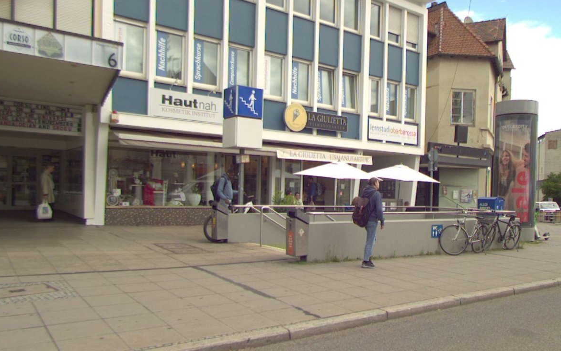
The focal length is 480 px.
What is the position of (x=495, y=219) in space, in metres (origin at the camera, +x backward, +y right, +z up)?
(-12.30, 5.76, -1.13)

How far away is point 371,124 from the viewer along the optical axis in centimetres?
1967

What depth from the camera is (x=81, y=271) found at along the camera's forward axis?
7.09 metres

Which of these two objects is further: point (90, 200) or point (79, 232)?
point (90, 200)

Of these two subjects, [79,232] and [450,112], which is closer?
[79,232]

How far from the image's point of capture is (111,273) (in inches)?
276

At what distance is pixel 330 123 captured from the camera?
1829cm

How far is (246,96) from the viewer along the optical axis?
1194cm

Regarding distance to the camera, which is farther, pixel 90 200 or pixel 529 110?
pixel 529 110

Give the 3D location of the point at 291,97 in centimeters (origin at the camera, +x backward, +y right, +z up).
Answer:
(-1781, 46, 278)

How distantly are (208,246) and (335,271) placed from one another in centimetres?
362

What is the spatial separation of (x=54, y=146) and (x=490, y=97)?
20.5m

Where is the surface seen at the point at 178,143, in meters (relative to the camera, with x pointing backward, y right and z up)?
(-14.53, -3.01, 0.91)

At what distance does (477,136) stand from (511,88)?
11.5 metres

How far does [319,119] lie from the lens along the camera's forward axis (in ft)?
59.1

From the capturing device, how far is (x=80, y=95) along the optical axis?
13287 millimetres

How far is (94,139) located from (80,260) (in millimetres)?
7137

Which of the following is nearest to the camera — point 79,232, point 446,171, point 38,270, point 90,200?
point 38,270

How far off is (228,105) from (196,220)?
5137mm

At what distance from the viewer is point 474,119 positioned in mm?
24659

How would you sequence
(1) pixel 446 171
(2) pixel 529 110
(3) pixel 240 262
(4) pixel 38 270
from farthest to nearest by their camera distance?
(1) pixel 446 171
(2) pixel 529 110
(3) pixel 240 262
(4) pixel 38 270

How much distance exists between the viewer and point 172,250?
379 inches

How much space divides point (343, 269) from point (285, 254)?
1747 millimetres
